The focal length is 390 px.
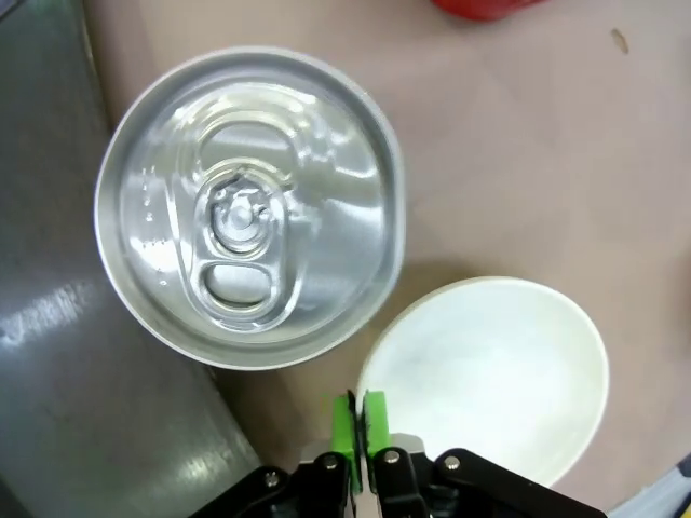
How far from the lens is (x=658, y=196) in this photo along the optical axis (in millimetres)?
174

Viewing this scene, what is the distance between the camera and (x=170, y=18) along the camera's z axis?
14.1 centimetres

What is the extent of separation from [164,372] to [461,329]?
14.3cm

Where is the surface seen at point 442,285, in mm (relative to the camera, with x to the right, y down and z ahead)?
(44, 9, 173)

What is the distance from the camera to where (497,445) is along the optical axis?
0.556ft

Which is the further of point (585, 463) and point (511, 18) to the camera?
point (585, 463)

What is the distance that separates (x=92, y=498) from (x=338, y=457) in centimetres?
23.0

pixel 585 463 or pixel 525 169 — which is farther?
pixel 585 463

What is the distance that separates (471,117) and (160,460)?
0.245 m

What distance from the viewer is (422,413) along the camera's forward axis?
0.545 feet

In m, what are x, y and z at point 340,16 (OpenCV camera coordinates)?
(-0.002, -0.108, 0.147)

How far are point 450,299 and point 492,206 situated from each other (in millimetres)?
50

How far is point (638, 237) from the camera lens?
17.9cm

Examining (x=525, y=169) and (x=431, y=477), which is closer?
(x=431, y=477)

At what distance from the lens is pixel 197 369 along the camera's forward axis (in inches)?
7.01

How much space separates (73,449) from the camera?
7.39 inches

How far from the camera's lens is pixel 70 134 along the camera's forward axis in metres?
0.148
